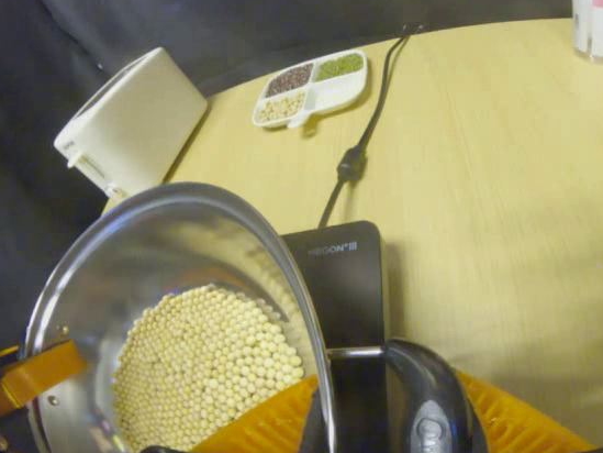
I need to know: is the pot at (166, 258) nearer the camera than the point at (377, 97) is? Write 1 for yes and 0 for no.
1
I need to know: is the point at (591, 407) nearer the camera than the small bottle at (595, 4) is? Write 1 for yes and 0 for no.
1
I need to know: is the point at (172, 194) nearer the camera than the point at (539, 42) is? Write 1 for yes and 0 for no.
1
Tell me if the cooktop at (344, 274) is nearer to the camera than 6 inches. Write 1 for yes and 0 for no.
0
